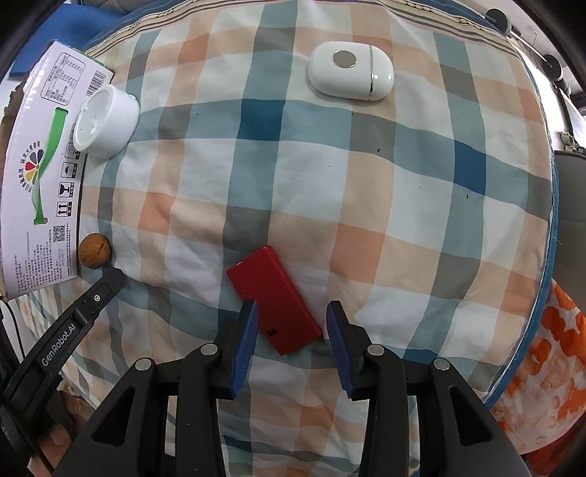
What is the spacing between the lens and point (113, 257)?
166mm

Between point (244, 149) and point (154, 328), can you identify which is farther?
point (154, 328)

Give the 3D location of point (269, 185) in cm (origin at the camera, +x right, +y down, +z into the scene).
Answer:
(-1.4, -4.0, 13.9)

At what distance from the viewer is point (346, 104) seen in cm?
12.5

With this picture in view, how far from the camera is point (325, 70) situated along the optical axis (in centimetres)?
11.4

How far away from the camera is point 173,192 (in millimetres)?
148

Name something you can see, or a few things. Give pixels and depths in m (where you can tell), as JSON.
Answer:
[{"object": "checked cloth", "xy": [329, 191], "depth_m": 0.133}, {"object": "red block", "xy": [273, 300], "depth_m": 0.147}, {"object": "brown walnut", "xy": [94, 251]}, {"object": "white printed carton", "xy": [40, 176]}, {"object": "white round tub", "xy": [106, 122]}]

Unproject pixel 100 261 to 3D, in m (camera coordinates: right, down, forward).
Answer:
(-0.181, 0.012, 0.157)

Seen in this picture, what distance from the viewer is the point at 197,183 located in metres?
0.144

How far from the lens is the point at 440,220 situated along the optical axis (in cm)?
12.1

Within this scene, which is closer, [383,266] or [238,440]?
[383,266]

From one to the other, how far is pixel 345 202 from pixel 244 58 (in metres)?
0.134

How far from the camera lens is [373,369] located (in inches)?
2.66

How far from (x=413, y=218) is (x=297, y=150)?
8.4 centimetres

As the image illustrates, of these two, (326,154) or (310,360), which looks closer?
(326,154)

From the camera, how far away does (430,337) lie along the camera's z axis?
133mm

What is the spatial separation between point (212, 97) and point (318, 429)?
0.958 ft

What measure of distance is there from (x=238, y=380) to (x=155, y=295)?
0.132 metres
